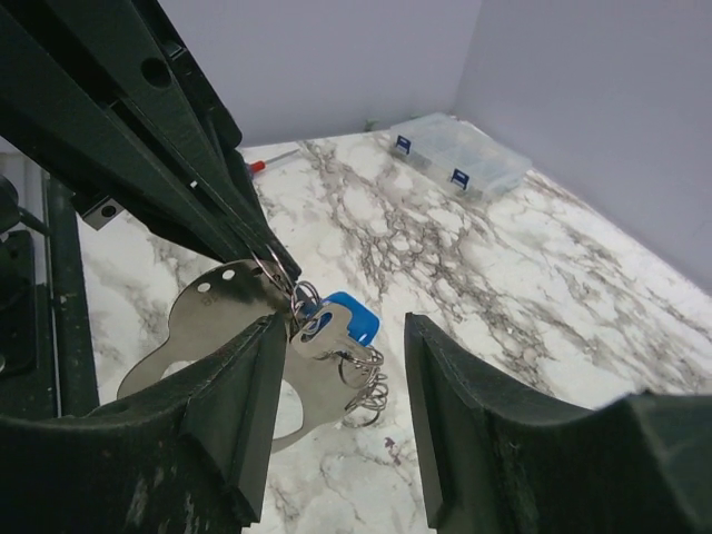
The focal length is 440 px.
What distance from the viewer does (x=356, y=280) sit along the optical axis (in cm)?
50.6

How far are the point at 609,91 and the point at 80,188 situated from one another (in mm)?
702

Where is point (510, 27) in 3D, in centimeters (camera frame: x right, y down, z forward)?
(26.3, -42.5, 75.4)

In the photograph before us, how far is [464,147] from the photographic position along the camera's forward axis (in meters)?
0.710

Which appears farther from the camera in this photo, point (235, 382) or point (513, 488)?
point (235, 382)

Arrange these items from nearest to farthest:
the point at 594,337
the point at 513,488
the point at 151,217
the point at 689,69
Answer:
the point at 513,488 < the point at 151,217 < the point at 594,337 < the point at 689,69

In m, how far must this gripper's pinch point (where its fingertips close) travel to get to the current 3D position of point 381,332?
0.312

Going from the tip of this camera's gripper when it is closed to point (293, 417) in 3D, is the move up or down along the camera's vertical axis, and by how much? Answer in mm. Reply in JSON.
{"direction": "down", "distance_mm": 107}

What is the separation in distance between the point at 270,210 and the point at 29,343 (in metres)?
0.302

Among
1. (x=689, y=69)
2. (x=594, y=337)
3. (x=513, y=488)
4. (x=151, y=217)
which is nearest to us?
(x=513, y=488)

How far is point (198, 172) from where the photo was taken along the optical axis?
147mm

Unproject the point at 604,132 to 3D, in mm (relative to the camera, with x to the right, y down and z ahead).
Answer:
(373, -209, 657)

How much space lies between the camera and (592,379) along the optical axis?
0.445 metres

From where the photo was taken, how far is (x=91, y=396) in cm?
36.9

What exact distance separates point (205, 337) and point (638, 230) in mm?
695

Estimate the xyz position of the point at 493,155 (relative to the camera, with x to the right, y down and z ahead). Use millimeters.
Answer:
(218, -187, 706)

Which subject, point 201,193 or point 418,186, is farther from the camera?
point 418,186

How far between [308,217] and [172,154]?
0.440 metres

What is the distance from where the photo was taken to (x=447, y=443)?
0.084 meters

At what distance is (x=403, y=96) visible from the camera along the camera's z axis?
0.847 meters

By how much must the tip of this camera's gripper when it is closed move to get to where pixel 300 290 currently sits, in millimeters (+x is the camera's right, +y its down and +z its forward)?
(-14, -12, 2)

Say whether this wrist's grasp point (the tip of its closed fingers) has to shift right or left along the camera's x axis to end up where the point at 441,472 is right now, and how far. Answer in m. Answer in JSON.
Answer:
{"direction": "right", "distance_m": 0.023}

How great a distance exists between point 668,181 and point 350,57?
52.5cm

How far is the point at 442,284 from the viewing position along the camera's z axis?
1.711 ft

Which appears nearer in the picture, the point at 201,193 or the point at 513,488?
the point at 513,488

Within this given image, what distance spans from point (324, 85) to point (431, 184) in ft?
0.863

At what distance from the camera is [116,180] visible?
141mm
